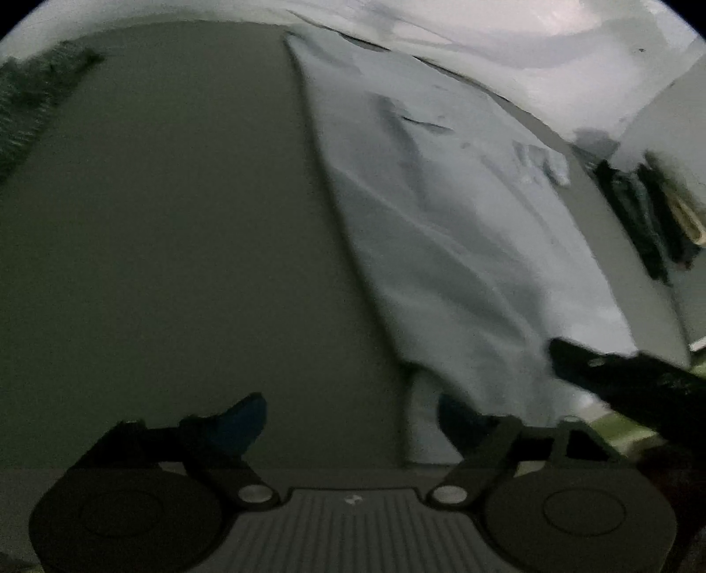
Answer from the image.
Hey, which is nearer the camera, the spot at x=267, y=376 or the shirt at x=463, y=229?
spot at x=267, y=376
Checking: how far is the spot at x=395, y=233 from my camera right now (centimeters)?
24.1
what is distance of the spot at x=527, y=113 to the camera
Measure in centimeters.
67.4
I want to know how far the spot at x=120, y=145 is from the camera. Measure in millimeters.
199
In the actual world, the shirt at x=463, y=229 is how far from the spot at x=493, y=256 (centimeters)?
3.8
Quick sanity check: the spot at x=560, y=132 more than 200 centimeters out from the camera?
No.
